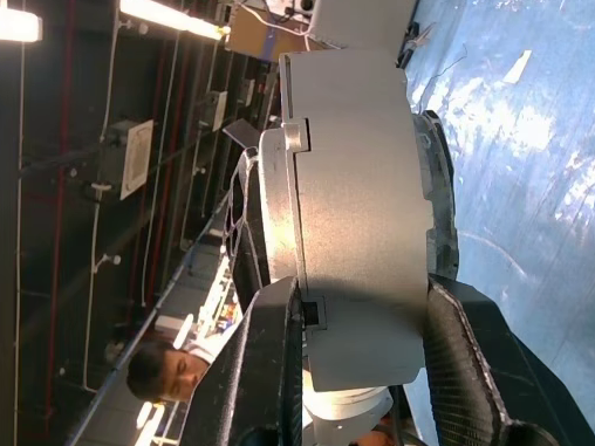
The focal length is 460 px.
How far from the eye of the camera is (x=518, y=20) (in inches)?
14.06

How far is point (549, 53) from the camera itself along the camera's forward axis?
0.30 metres

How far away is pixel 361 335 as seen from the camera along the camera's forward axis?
3.70 inches

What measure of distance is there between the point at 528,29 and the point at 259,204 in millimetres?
299

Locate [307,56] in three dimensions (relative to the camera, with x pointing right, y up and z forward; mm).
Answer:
(2, 38, 107)

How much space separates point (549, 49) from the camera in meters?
0.30

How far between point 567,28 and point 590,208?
136 millimetres

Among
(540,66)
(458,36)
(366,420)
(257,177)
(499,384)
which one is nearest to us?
(499,384)

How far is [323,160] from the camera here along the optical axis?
0.09 metres

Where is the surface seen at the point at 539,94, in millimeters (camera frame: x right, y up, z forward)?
(153, 81, 292)

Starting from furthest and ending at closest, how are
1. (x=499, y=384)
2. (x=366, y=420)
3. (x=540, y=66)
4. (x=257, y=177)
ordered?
(x=540, y=66)
(x=366, y=420)
(x=257, y=177)
(x=499, y=384)

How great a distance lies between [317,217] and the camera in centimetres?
9.1

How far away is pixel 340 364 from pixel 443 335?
27 millimetres

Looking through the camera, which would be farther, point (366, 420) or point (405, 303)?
point (366, 420)

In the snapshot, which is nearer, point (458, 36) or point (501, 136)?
point (501, 136)

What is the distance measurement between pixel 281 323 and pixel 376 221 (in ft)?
0.09

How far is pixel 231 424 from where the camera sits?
0.06 metres

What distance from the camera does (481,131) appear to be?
364 millimetres

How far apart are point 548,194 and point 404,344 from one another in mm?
197

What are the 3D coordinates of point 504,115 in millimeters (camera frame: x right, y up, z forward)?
(149, 77, 332)

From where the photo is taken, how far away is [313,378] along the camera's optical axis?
0.10 m

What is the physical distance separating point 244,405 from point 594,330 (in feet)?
0.60
